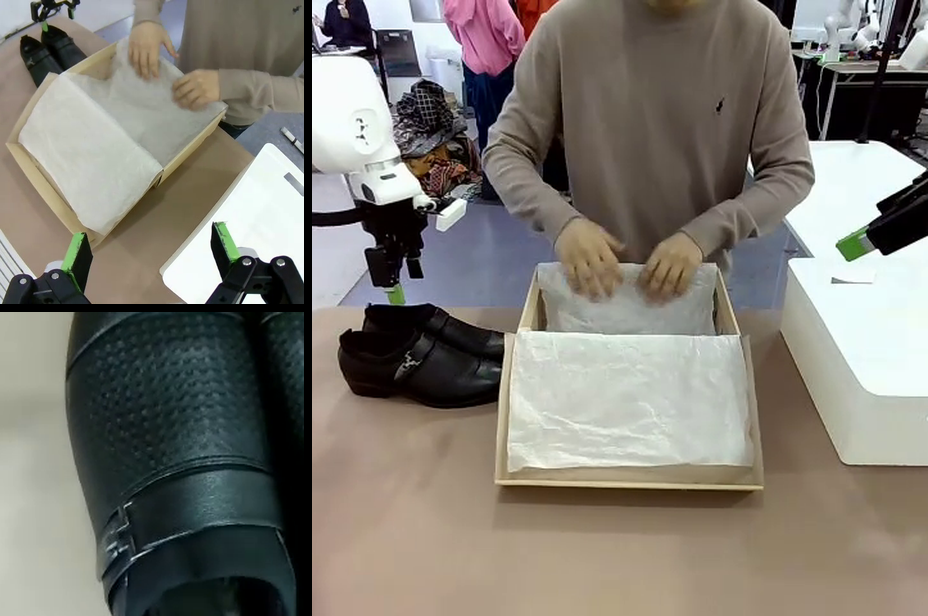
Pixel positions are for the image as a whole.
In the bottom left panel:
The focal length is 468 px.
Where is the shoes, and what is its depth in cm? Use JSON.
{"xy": [168, 410], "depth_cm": 18.1}
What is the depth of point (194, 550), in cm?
16.5
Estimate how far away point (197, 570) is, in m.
0.163
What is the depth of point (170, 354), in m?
0.184
